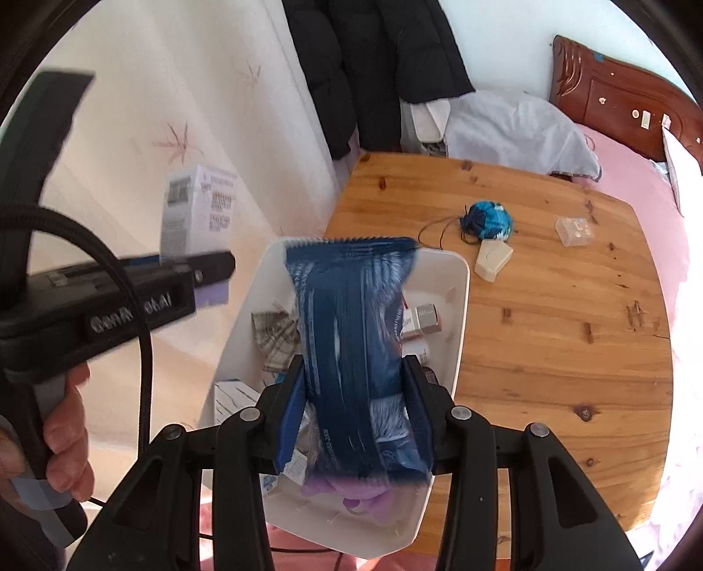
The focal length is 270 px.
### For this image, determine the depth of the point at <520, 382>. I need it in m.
0.250 metres.

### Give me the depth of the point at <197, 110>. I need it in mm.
214 millimetres.

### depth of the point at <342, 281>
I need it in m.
0.105 metres.

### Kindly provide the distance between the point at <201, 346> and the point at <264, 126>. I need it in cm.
30.3 centimetres.

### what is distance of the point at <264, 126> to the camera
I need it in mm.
305 millimetres.

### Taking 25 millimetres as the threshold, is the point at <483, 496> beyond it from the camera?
Yep.

